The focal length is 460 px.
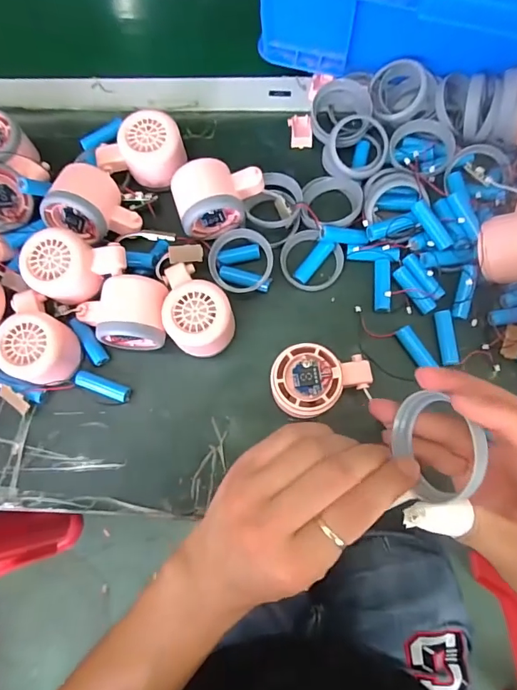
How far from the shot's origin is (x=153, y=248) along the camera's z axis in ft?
1.428

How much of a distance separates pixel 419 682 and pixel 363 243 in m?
0.435

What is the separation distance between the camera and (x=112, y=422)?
0.414m

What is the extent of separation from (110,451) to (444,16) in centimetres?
47.1

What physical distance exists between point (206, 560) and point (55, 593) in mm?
1175

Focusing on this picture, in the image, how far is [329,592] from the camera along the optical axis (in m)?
0.493

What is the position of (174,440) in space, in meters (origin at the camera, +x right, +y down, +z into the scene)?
(-0.075, 0.086, 0.411)

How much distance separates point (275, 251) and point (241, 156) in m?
0.120

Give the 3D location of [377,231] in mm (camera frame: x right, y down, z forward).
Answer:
(109, -104, 420)

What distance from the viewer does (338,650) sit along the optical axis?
1.442ft

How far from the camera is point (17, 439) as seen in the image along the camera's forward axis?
1.362ft

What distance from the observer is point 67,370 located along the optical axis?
0.408 metres

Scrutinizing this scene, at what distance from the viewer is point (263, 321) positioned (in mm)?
434

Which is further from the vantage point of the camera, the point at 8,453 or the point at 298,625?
the point at 298,625

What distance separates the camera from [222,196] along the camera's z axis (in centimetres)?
41.5

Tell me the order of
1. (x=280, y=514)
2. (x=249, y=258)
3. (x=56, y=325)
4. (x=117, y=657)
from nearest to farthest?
(x=280, y=514) < (x=117, y=657) < (x=56, y=325) < (x=249, y=258)

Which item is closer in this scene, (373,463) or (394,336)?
(373,463)

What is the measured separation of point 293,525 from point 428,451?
10.5cm

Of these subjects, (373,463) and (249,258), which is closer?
(373,463)

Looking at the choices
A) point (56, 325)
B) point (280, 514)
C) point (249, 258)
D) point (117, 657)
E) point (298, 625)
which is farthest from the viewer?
point (298, 625)

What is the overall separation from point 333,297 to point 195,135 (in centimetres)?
22.5

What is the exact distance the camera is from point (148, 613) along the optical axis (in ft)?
0.961

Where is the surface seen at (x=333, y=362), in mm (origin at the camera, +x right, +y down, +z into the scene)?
(61, 14, 373)
